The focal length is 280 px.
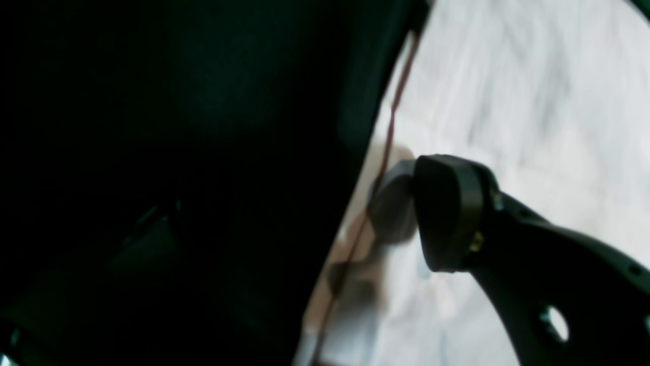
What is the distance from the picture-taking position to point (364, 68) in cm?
11.7

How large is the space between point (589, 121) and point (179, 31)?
7.71 inches

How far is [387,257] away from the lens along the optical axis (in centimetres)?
11.8

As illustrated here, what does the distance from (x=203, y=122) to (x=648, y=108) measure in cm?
22.1

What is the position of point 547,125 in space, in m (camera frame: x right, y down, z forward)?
(0.108, -0.030, 0.136)

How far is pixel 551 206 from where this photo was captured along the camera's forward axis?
130 millimetres

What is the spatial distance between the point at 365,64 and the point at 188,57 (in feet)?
0.240

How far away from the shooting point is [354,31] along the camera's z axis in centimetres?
11.7

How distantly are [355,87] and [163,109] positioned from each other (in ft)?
0.259

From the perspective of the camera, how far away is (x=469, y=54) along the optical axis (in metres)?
0.133

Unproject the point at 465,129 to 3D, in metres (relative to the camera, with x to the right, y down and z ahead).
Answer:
(0.064, -0.027, 0.131)

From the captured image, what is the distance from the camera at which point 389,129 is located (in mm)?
121

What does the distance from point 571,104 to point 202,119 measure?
0.578 feet

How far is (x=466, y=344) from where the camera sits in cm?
11.9

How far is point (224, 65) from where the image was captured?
113 millimetres

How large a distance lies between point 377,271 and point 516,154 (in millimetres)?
89

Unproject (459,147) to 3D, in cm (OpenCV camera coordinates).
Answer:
(6.0, -1.8, 12.9)

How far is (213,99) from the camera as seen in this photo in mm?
113
